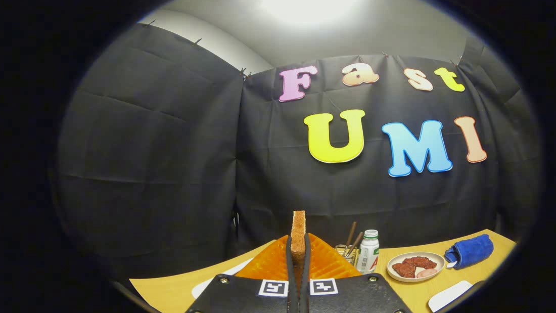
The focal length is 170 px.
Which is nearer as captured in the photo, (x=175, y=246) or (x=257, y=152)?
(x=175, y=246)

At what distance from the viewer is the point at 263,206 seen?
93.1 cm

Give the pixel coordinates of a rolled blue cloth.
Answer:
(470, 251)

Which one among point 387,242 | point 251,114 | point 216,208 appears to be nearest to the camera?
point 387,242

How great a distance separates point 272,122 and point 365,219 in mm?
845

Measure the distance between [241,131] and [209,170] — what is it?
0.390 metres

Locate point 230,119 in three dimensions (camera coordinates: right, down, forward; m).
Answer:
(-0.347, -0.313, 1.145)

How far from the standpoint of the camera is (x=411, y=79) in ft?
2.195

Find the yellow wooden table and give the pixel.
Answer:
[416, 298]

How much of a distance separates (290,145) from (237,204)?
22.17 inches

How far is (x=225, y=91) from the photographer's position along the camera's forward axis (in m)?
1.141

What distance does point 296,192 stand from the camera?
0.832 metres

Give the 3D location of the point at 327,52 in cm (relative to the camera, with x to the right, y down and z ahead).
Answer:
(73.5, -203.0, 216.4)

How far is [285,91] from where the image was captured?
1.113 m

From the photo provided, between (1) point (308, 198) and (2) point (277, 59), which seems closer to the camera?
(1) point (308, 198)

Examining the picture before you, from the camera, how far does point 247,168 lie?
104.3 cm

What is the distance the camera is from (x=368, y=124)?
757 millimetres

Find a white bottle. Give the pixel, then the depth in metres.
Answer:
(368, 251), 0.316 metres

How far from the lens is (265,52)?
2.401 m

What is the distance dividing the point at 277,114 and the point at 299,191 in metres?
0.587
